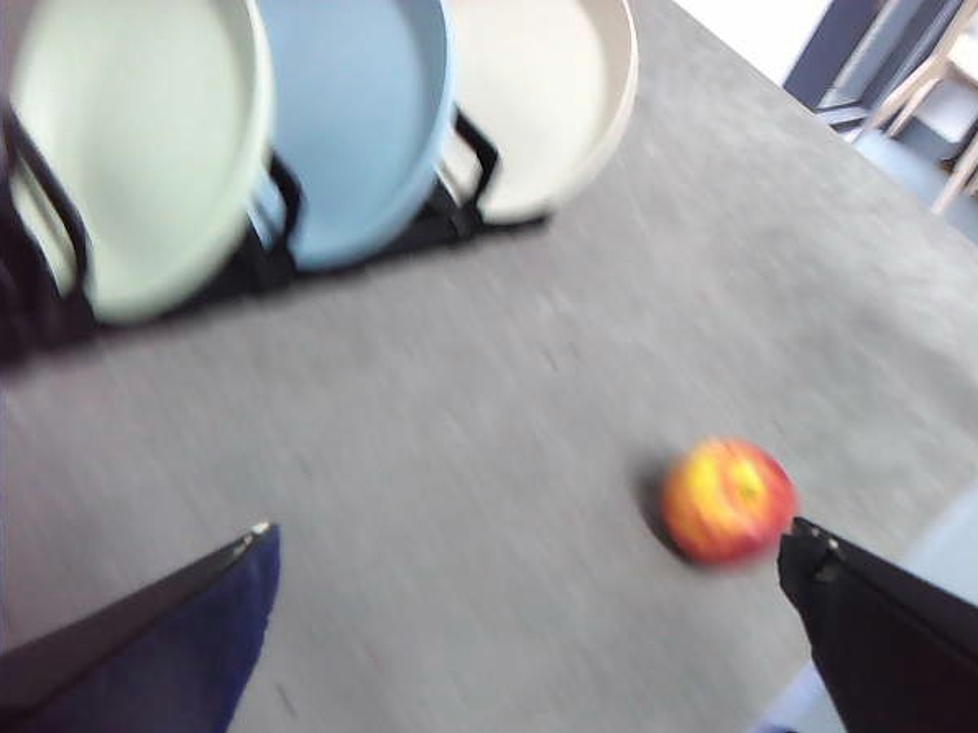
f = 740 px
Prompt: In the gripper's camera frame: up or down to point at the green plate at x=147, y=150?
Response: Up.

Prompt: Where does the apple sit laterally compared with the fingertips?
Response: From here, 11.0cm right.

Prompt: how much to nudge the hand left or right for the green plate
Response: About 21.6cm left.

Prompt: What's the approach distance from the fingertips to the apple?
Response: Looks like 25.9cm.

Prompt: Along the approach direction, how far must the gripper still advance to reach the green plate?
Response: 32.5cm in the pointing direction.

